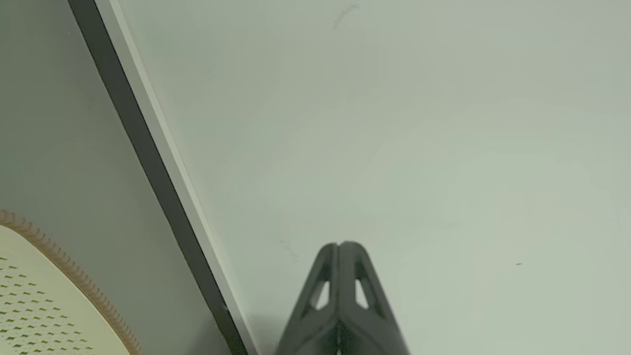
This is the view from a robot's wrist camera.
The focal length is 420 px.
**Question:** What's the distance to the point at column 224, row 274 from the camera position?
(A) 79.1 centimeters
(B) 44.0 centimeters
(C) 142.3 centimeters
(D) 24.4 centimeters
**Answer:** A

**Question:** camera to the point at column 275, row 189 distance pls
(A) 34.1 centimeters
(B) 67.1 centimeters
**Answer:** B

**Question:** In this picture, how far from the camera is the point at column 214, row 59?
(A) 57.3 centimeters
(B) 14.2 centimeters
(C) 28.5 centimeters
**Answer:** A

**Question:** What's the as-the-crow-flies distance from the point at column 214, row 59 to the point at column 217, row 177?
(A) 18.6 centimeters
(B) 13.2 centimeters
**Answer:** A

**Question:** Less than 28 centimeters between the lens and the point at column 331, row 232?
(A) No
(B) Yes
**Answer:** A

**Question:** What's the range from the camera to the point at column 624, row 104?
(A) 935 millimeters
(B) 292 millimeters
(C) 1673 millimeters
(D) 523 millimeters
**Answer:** D

